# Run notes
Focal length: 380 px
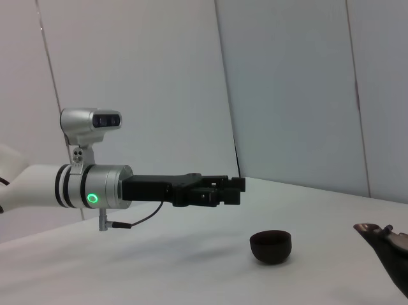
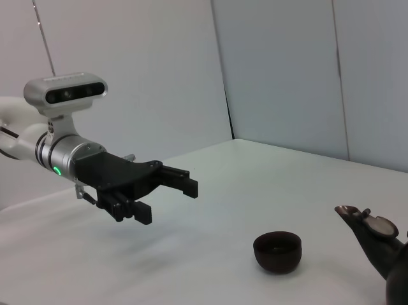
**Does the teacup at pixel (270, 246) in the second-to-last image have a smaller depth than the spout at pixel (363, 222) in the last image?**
nope

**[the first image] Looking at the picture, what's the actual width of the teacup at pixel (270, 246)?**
50 mm

